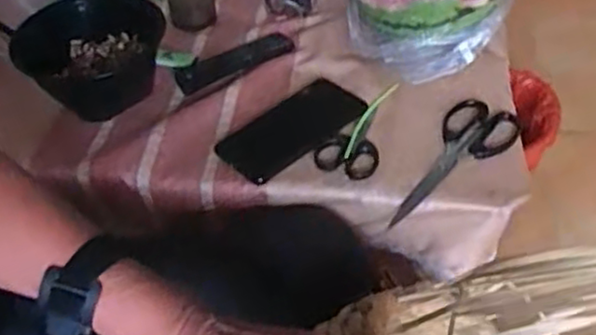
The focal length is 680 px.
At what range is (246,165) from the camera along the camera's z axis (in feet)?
2.261

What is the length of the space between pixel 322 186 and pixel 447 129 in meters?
0.151

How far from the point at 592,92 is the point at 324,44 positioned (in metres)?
0.749

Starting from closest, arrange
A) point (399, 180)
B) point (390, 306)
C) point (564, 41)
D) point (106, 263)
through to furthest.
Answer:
1. point (106, 263)
2. point (390, 306)
3. point (399, 180)
4. point (564, 41)

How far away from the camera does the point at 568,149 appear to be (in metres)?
1.340

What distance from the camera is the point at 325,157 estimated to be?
2.281 ft

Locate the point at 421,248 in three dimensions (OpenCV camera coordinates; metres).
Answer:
(0.127, 0.084, 0.704)

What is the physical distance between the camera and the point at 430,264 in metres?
0.702

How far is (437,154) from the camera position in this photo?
2.279ft

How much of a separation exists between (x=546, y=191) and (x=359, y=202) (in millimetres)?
803

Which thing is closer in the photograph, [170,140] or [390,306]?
[390,306]

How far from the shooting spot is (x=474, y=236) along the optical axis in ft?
2.198

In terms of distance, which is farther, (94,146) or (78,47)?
(78,47)

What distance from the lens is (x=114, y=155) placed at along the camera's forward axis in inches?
28.13

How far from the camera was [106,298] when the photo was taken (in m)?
0.419

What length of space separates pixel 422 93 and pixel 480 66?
0.252 ft

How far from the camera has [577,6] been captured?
1.463 meters

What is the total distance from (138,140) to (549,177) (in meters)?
0.912

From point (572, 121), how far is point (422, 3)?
79.0 centimetres

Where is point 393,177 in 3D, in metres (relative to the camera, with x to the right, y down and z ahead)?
(0.094, 0.010, 0.673)

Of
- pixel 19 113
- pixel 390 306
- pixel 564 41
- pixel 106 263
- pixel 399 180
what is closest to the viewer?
pixel 106 263

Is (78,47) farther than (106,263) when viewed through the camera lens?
Yes

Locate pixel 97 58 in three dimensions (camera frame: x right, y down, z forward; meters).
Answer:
(-0.233, -0.127, 0.789)
